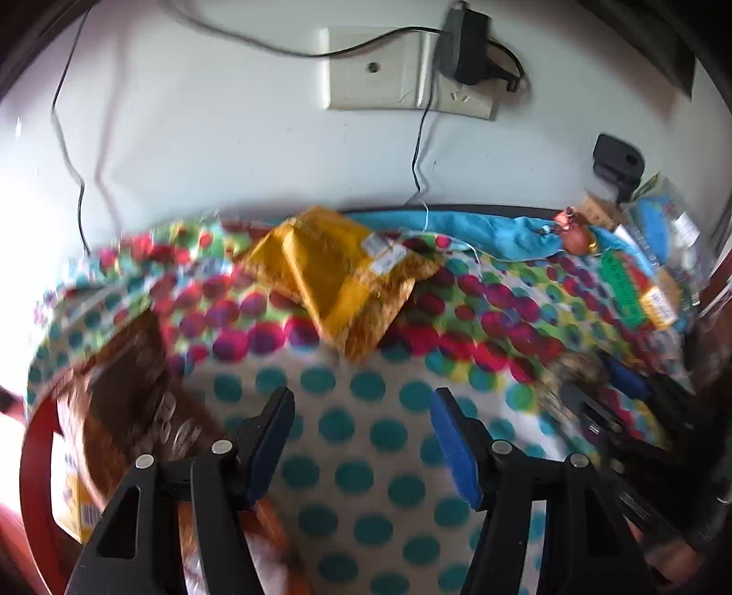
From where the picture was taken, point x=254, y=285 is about 23.6 cm away.
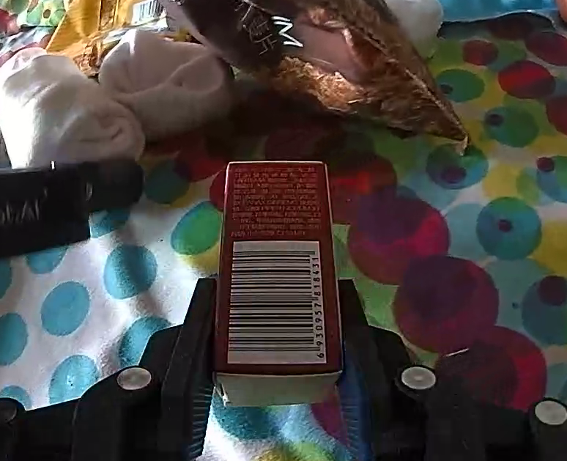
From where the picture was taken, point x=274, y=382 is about 9.7 cm away.
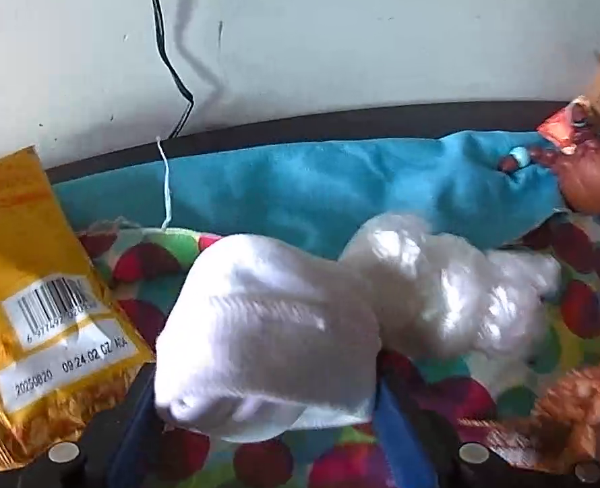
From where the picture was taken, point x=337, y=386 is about 9.5 cm away.
